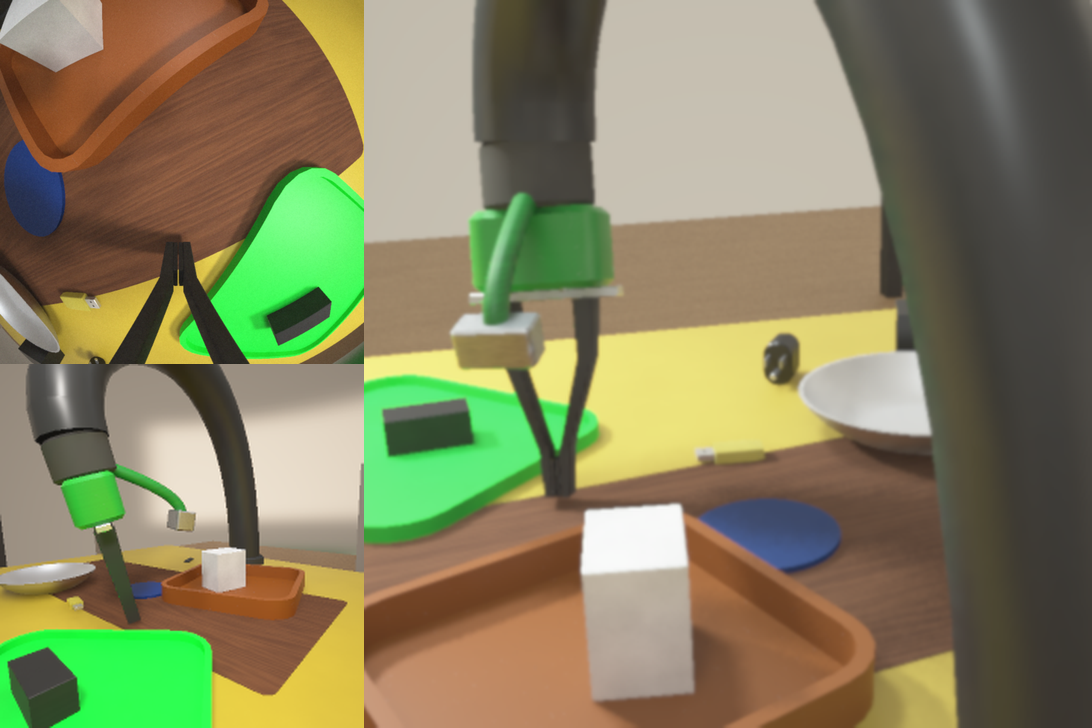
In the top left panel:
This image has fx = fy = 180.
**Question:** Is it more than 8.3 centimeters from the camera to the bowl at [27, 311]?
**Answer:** Yes

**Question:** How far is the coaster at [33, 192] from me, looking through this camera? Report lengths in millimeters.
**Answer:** I'd say 115 millimeters.

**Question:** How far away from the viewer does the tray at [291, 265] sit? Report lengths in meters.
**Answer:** Roughly 0.116 meters from the viewpoint.

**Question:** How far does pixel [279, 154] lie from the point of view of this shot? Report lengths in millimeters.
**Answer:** Roughly 107 millimeters from the viewpoint.

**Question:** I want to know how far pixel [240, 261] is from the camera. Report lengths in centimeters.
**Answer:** 10.8 centimeters or so.

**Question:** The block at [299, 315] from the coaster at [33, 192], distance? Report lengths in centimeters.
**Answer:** Best guess: 25.4 centimeters.

